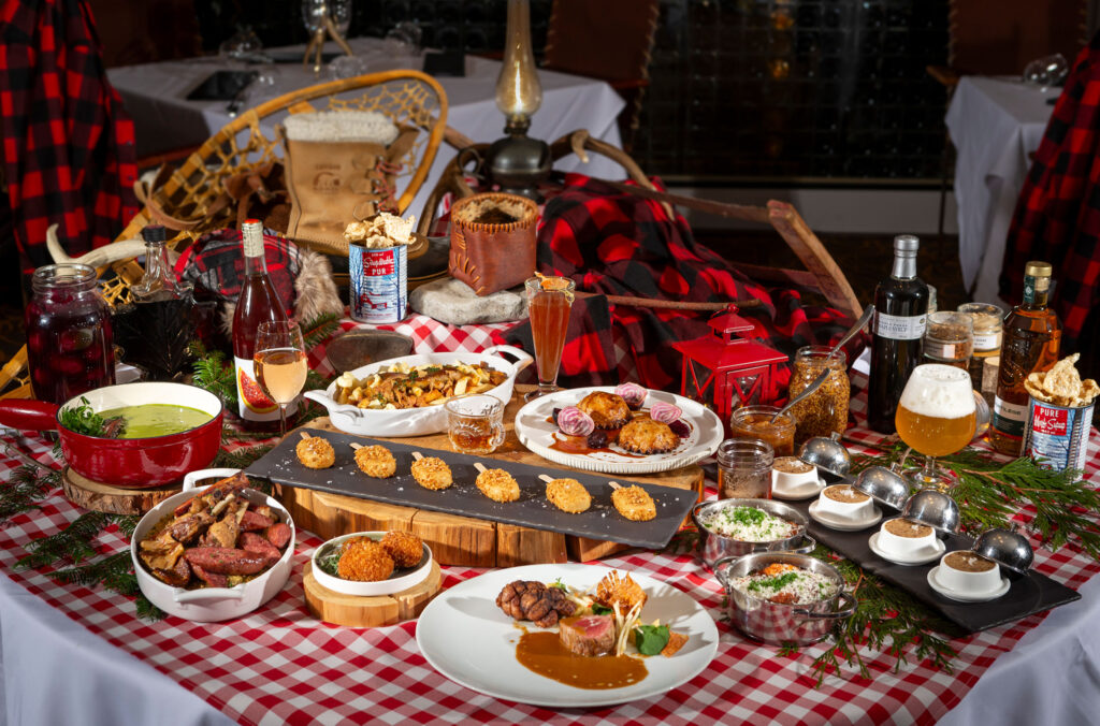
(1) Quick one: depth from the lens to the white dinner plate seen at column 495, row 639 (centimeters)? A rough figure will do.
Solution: 168 cm.
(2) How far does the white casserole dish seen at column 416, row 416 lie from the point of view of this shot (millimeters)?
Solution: 2025 mm.
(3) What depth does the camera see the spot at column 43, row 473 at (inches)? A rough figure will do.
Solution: 80 in.
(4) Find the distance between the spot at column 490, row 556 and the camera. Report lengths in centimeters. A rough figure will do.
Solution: 183 cm.
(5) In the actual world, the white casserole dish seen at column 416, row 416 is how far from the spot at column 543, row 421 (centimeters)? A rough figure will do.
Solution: 16 cm.
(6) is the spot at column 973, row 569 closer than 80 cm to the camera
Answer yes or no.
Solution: No.
